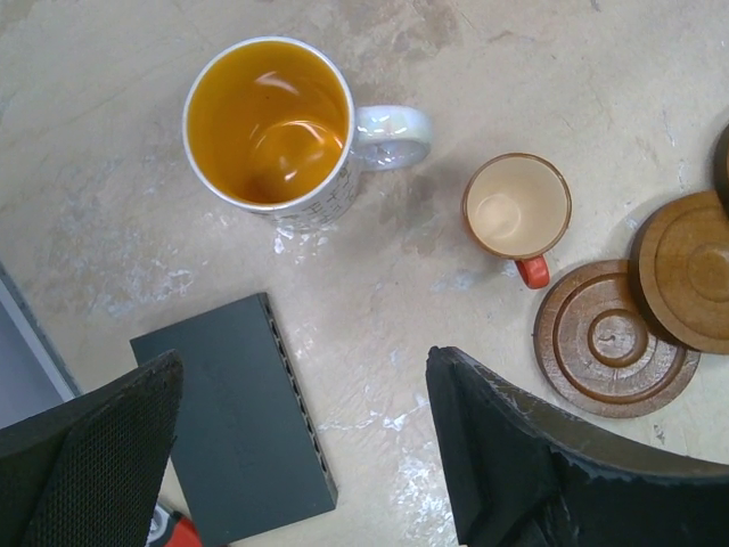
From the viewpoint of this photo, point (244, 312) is 33.4 cm away.
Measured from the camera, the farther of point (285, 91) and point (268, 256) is point (268, 256).
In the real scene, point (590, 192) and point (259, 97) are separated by 23.7 cm, point to point.
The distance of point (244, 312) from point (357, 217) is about 10.6 cm.
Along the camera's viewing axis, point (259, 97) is 29.6 cm out.
